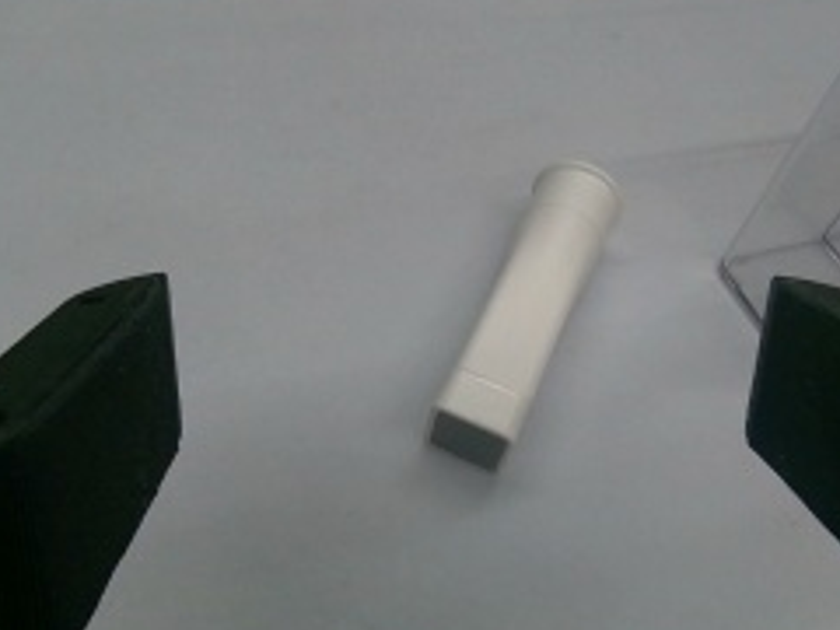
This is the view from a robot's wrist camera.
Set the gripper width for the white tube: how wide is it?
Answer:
1.9 cm
